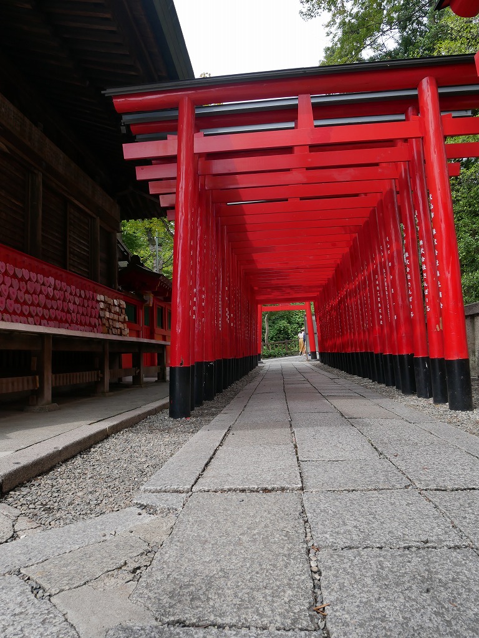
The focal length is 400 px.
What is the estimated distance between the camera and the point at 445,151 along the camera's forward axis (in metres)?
4.59

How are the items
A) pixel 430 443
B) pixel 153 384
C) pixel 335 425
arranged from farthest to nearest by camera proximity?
1. pixel 153 384
2. pixel 335 425
3. pixel 430 443

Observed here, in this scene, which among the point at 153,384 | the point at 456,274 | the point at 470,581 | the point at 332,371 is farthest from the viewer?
the point at 332,371

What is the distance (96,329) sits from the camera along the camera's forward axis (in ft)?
19.0

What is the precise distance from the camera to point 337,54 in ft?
43.8

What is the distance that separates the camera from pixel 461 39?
978cm

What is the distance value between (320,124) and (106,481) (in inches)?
197

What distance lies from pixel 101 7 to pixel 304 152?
2835mm

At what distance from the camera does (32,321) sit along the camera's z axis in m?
4.30

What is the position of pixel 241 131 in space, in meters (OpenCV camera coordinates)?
(0.02, -2.51, 5.29)

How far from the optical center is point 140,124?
5.13 meters

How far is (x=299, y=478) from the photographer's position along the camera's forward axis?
2018 mm

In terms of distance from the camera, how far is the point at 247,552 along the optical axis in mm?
1325

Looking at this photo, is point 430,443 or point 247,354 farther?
point 247,354

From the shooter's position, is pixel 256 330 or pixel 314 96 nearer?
pixel 314 96

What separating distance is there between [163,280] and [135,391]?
4.07m

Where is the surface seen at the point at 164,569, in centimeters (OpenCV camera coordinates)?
(-24, 79, 124)

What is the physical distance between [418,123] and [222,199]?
3141 millimetres

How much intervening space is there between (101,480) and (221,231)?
6.45m

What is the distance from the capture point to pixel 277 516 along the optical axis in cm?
159

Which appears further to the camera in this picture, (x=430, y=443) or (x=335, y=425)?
(x=335, y=425)

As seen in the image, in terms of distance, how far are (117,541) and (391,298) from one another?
598cm

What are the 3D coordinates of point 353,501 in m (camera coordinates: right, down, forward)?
(0.49, 0.79, 1.71)
